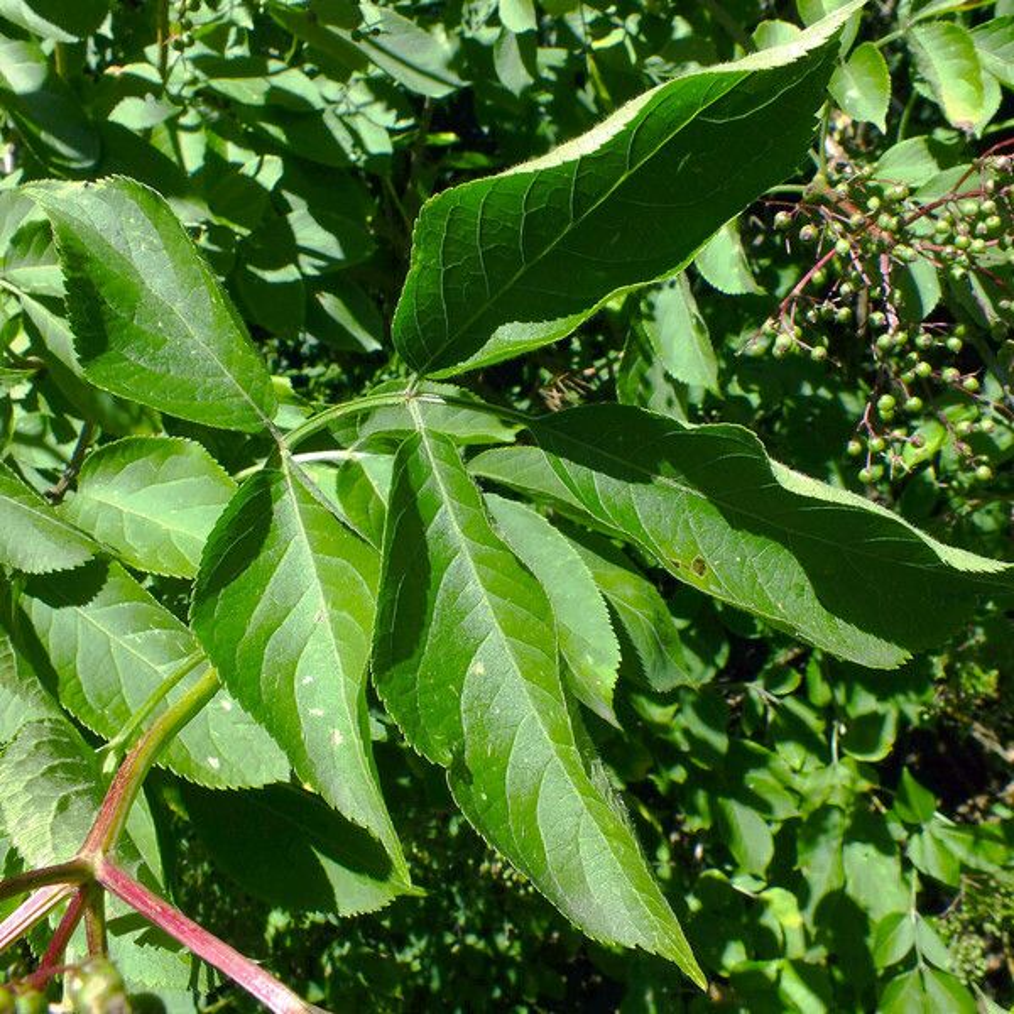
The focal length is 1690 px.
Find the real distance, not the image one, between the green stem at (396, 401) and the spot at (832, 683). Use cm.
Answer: 32.5 cm
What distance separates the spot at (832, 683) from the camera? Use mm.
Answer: 623 mm
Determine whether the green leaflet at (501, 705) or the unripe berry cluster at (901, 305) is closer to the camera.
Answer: the green leaflet
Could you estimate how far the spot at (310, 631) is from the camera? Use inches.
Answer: 12.6 in
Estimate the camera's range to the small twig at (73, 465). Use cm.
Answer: 44.9 cm
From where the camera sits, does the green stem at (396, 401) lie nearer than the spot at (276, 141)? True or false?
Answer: true
